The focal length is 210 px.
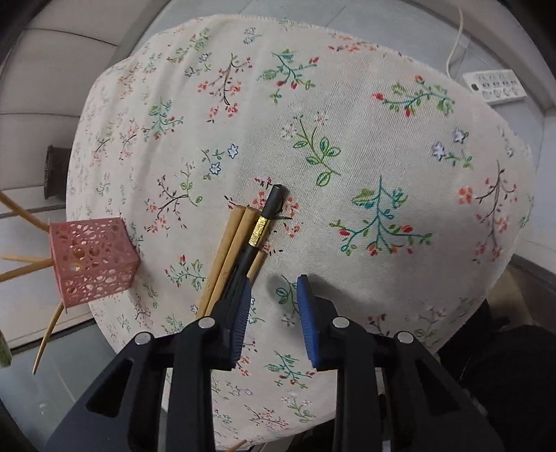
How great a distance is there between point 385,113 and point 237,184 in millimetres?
105

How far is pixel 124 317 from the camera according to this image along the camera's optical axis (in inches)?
10.06

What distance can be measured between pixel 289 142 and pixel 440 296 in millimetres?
133

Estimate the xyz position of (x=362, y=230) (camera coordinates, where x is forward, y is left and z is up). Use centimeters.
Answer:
(11.3, -4.9, 0.0)

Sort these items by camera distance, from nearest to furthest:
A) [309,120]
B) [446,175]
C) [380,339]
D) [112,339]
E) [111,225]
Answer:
[380,339] < [446,175] < [309,120] < [111,225] < [112,339]

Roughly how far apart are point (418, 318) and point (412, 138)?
107 millimetres

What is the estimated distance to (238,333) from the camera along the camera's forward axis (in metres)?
0.081

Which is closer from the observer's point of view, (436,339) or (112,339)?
(436,339)

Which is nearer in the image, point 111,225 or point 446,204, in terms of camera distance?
point 446,204

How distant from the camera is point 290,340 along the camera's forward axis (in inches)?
5.51

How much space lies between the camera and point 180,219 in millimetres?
167

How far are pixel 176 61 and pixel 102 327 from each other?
0.534 metres

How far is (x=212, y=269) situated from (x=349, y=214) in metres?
0.103

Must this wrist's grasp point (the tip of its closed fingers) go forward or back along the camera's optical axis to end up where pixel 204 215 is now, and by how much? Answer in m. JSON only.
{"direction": "forward", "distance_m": 0.026}

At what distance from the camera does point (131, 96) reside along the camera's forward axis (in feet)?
0.621

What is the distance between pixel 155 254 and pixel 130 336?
0.671 ft

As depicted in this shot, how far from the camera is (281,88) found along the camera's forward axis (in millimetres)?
118

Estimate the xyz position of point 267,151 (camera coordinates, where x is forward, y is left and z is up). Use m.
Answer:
(0.129, 0.005, 0.050)

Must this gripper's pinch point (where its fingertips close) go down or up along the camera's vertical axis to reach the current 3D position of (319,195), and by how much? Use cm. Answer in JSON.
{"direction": "up", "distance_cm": 5.7}

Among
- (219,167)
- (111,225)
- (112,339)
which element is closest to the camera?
(219,167)

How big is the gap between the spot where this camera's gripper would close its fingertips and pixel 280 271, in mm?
13

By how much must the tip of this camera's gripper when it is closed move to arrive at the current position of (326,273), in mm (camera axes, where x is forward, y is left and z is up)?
(-5, -30, 11)

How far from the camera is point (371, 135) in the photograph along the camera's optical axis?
0.102m

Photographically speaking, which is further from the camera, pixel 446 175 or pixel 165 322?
pixel 165 322

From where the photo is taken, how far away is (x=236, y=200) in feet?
0.469

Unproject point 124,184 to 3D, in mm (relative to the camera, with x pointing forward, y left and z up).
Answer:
(202, 175, 53)

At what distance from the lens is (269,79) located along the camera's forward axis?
12.0 centimetres
